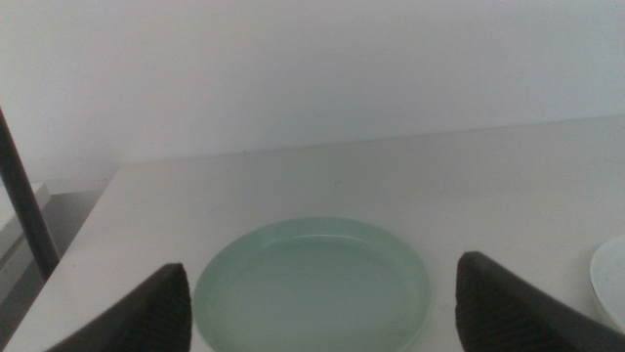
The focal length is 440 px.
Measured from the fingertips, the thin dark pole is 38.7 cm away.
Distance from the fingertips to the pale mint green bowl near (313, 286): 26.3 cm.
To be in line with the white bowl near (608, 258), the fingertips should slide 25.0 cm right.
Ignoring sideways offset, the white bowl near (608, 258) is ahead of the fingertips along the gripper's pointing direction by 22.4 cm.
